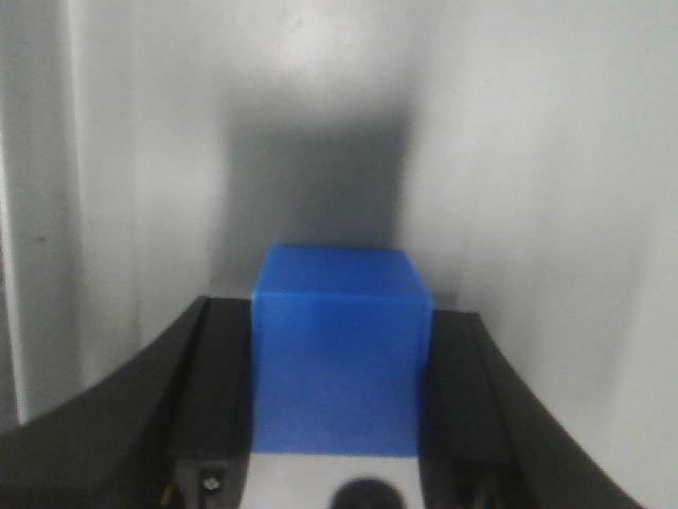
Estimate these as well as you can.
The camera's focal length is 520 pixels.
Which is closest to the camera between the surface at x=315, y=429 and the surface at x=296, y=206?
surface at x=315, y=429
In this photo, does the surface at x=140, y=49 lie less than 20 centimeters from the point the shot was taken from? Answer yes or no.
yes
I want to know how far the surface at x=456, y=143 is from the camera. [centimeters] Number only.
13.0
